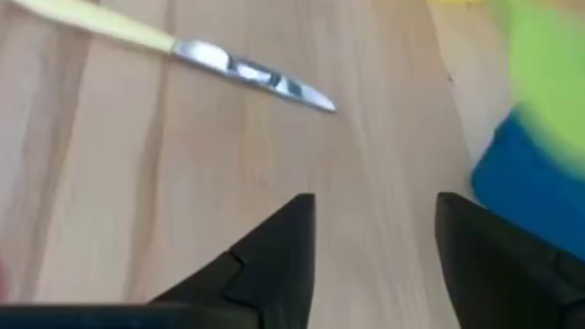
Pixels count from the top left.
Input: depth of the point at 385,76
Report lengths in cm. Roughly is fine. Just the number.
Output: 31
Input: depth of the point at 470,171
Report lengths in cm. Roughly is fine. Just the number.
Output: 28
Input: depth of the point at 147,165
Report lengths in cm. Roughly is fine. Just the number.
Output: 26
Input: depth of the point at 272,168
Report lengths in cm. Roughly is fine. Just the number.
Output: 27
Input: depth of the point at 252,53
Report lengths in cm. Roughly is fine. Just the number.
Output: 30
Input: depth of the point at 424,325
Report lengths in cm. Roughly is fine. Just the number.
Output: 24
